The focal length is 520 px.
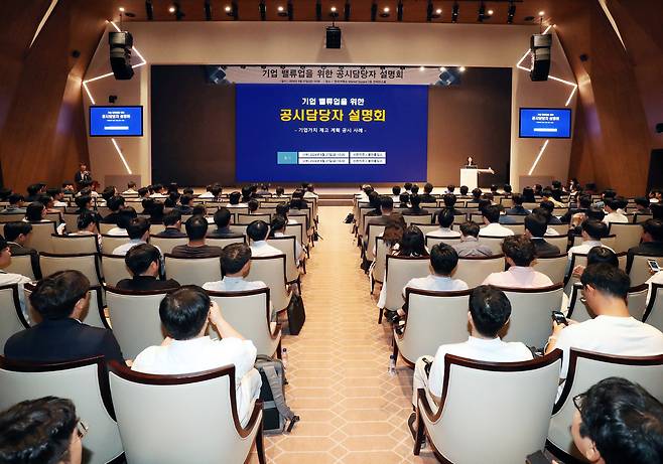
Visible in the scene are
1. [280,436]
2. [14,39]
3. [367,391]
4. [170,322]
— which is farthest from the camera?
[14,39]

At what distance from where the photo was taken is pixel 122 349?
3.14 meters

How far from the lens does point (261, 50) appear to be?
13805 millimetres

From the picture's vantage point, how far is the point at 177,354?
2.03 metres

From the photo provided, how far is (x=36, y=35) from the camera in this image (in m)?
11.3

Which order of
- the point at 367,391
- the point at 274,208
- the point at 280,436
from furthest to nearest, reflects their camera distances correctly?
the point at 274,208 > the point at 367,391 > the point at 280,436

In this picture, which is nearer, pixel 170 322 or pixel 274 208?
pixel 170 322

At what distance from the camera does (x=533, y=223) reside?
4379 mm

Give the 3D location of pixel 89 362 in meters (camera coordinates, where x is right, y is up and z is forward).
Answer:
(-0.89, -0.48, 1.93)

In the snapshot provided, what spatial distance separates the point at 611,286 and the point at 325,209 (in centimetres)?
1138

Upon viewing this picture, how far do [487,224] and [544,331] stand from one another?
3003 mm

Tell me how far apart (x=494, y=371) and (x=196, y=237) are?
9.61 feet

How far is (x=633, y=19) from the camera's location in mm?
10648

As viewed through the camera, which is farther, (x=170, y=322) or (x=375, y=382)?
(x=375, y=382)

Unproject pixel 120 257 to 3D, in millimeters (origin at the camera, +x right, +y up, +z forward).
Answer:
(-1662, -198, 4133)

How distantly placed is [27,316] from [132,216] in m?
2.43

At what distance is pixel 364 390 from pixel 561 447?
1.50m

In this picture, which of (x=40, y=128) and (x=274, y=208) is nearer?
(x=274, y=208)

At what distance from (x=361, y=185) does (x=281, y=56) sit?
4.68 meters

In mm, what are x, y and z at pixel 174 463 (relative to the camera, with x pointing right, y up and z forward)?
(-569, -842, 1906)

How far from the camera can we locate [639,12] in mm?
10375

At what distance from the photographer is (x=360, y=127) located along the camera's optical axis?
53.5 feet

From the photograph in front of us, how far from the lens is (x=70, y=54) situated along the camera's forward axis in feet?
41.6
